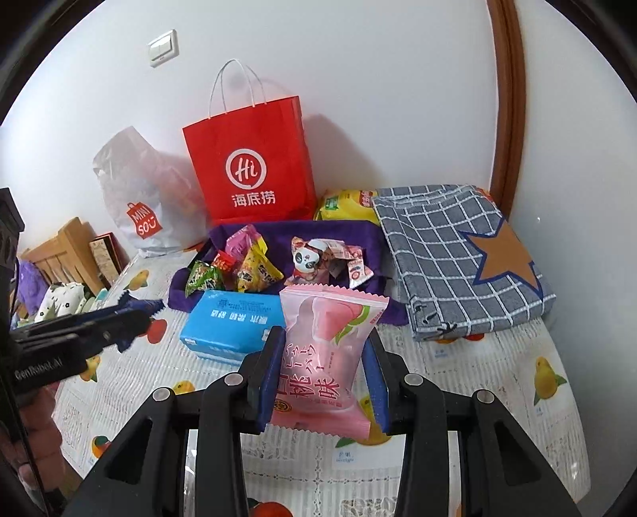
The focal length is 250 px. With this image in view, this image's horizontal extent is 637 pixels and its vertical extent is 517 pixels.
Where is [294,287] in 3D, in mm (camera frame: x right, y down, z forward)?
(-14, 8, 118)

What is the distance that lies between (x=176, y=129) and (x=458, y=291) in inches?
27.40

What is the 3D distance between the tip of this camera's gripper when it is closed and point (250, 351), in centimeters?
15.1

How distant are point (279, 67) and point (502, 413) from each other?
1.957 ft

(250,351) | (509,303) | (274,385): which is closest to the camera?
(274,385)

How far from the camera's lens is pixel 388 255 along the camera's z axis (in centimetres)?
42.2

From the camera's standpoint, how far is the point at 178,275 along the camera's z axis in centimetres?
38.3

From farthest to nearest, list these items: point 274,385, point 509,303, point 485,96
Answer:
point 485,96
point 509,303
point 274,385

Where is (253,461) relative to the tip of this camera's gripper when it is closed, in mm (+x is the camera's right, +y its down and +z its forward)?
(-74, 164, 63)

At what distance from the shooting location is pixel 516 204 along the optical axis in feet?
1.481

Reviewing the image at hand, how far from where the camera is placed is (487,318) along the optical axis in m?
0.269

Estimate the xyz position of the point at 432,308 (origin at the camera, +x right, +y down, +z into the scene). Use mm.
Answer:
(136, 48, 282)

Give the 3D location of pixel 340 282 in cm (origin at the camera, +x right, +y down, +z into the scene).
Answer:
(2.6, 1.9, 37.4)

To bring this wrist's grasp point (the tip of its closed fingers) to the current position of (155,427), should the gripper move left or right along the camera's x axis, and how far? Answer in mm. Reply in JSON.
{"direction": "left", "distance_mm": 51}

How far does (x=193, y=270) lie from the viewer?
354 mm

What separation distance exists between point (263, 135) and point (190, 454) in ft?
1.595

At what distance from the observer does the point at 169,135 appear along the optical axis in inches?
18.39

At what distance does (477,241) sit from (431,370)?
0.263 metres

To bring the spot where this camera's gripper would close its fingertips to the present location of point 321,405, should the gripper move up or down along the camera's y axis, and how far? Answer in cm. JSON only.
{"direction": "down", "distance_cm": 2.4}

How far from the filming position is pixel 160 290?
0.416 m

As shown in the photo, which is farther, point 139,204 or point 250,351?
point 139,204

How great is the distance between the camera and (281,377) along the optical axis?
0.101 m

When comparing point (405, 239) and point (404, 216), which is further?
point (404, 216)

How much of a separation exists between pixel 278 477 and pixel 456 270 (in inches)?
14.56

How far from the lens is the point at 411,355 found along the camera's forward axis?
277 millimetres

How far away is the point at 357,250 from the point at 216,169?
31.6 centimetres
